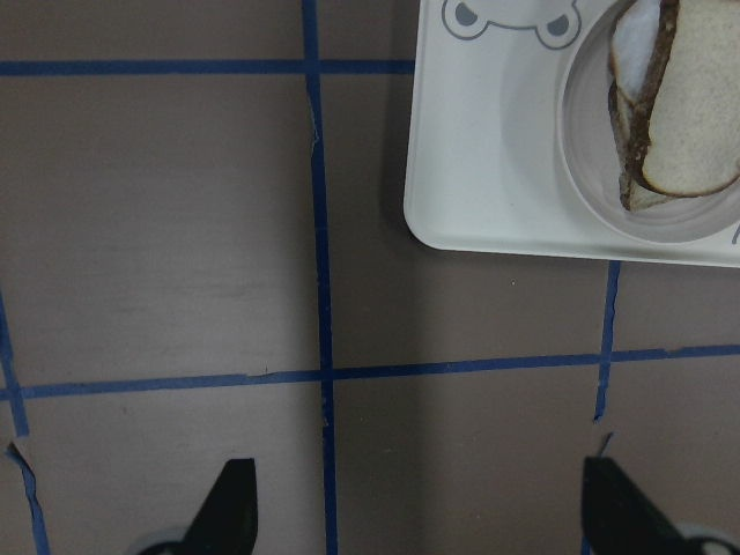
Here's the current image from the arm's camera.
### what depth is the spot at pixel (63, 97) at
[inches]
Estimated at 14.9 inches.

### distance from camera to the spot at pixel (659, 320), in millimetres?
I'd say 469 millimetres.

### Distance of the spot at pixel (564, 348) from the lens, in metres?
0.464 metres from the camera.

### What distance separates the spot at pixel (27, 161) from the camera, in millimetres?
Its depth is about 386 millimetres.

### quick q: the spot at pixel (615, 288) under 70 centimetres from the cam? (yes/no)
yes

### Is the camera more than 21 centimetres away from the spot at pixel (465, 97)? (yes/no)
yes

